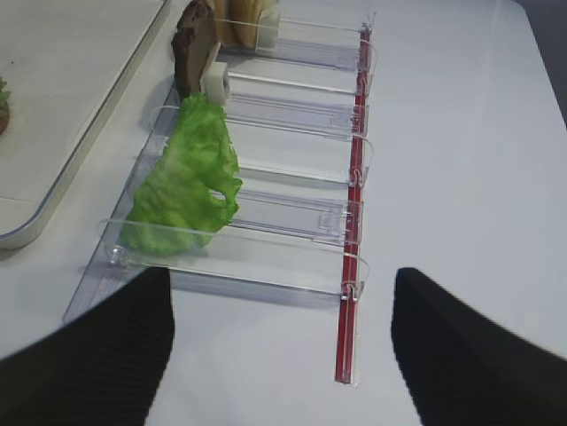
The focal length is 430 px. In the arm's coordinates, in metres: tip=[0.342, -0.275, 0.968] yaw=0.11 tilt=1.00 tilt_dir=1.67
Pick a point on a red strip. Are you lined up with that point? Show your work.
Red strip: pixel (347, 315)
Spot straight below the gripper: (274, 406)
Offset right in the image ≈ 0.050 m
Offset up in the image ≈ 0.057 m
Image right, in the arm's axes = (cos(yaw), sin(yaw)) = (cos(0.11), sin(0.11)) = (0.994, 0.110)
Image up, in the arm's axes = (-sin(yaw), cos(yaw)) = (-0.110, 0.994)
Move = offset right * image right + offset up * image up = 0.050 * (0.994, 0.110) + 0.057 * (-0.110, 0.994) = (0.043, 0.062) m
New position = tip + move = (0.342, -0.275) + (0.043, 0.062) = (0.385, -0.213) m
Length of the move = sqrt(0.043^2 + 0.062^2) = 0.075 m
Lined up (within 0.02 m)? 0.075 >= 0.02, so no
